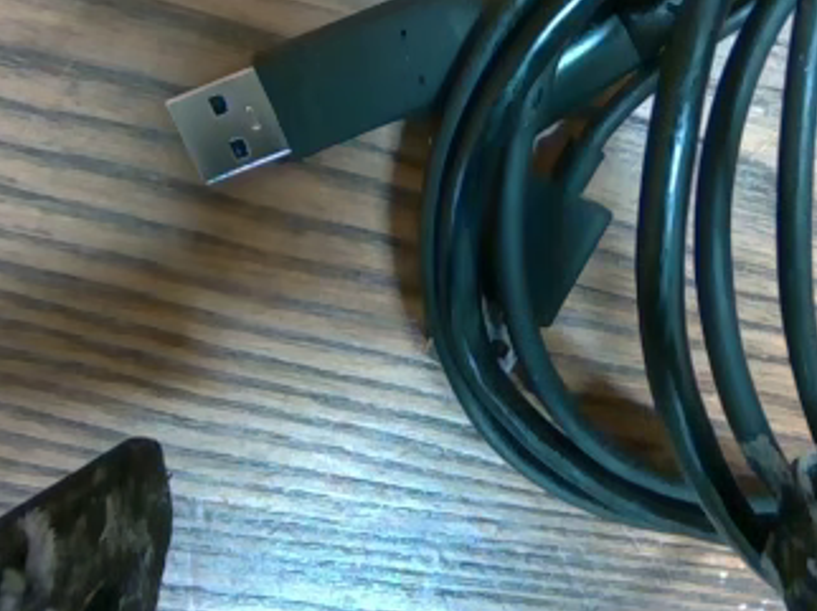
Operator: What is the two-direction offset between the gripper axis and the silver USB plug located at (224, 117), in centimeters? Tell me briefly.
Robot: The gripper should go 3.2cm to the left and 3.6cm up.
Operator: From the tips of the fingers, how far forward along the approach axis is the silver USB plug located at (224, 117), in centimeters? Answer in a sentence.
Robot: The remaining forward travel before the fingers are even with the silver USB plug located at (224, 117) is 2.8cm.
